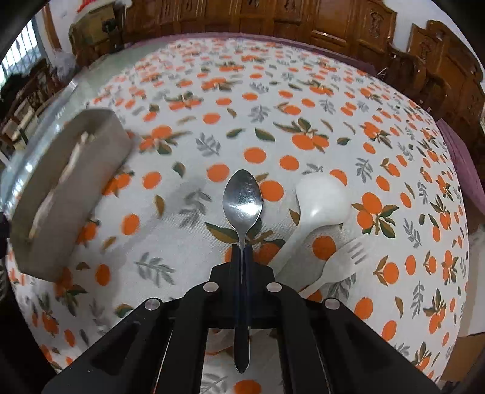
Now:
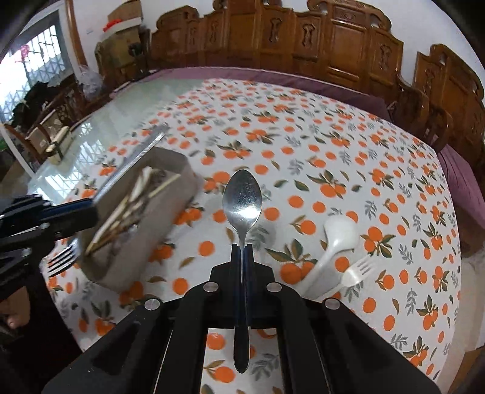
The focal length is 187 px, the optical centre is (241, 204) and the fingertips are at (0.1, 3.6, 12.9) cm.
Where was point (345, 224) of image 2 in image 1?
[329, 188]
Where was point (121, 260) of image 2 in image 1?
[39, 243]
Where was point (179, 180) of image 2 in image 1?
[100, 141]
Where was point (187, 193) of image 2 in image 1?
[114, 155]
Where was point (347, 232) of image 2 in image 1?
[332, 199]
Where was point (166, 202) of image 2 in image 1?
[84, 167]
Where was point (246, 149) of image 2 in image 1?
[198, 98]
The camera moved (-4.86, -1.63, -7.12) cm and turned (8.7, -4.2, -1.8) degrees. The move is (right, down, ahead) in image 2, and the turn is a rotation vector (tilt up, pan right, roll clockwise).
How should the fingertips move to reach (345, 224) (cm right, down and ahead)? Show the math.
In image 1: (329, 188)
Lens distortion: too large to triangulate
Depth ≈ 20.6 cm
Right of the camera ≈ 13.0 cm
Down from the camera ≈ 2.5 cm
From the fingertips = (right, down, depth) - fingertips = (13.0, 2.5, 20.6) - (0.1, 3.6, 12.9) = (12.9, -1.1, 7.7) cm
If I closed now, would that point be between the fingertips? no
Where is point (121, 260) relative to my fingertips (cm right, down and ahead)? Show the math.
In image 1: (39, 243)
Lens distortion: too large to triangulate
Depth ≈ 16.8 cm
Right of the camera ≈ -13.2 cm
Down from the camera ≈ 6.1 cm
From the fingertips = (right, down, depth) - fingertips = (-13.2, 6.1, 16.8) - (0.1, 3.6, 12.9) = (-13.3, 2.5, 3.9) cm
If I closed now, would that point be between the fingertips? no
